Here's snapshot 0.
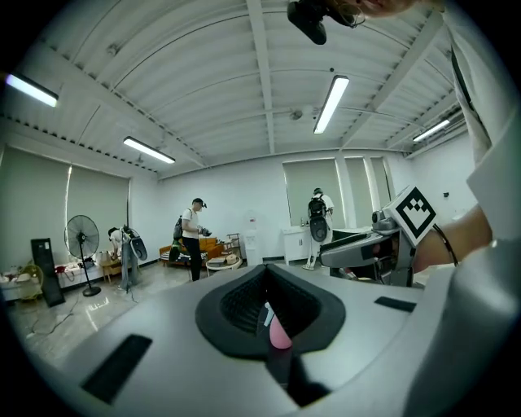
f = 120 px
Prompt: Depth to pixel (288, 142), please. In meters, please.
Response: Approximately 2.86 meters

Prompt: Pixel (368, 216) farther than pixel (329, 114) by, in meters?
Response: Approximately 1.49 meters

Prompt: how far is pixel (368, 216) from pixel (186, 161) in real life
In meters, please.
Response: Approximately 5.48 meters

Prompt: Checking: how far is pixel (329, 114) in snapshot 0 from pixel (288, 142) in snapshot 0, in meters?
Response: Approximately 1.46 meters

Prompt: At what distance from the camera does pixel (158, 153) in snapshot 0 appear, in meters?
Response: Approximately 1.79 meters

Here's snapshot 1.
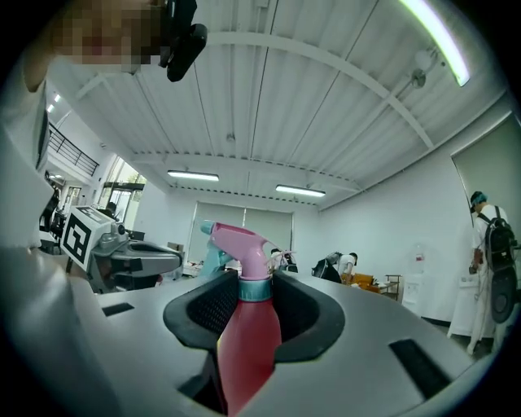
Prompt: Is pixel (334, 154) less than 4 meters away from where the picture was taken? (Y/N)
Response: Y

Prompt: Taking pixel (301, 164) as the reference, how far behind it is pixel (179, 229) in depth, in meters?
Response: Approximately 1.29 meters

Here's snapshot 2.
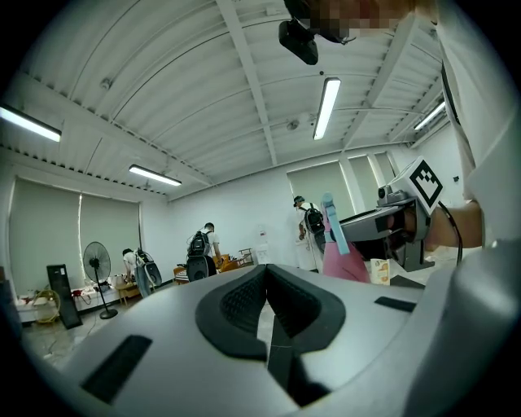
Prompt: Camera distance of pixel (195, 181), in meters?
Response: Approximately 3.30 meters

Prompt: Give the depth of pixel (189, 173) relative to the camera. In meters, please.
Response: Approximately 2.51 meters

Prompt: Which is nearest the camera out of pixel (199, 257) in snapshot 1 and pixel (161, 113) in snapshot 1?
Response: Pixel (161, 113) in snapshot 1

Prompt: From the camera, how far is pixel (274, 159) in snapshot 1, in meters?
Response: Approximately 2.26 meters

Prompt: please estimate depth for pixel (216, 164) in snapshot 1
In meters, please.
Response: Approximately 2.21 meters

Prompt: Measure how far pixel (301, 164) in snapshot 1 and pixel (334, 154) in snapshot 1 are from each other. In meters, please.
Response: Approximately 0.65 meters

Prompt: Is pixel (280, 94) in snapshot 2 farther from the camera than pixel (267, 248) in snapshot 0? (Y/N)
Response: N

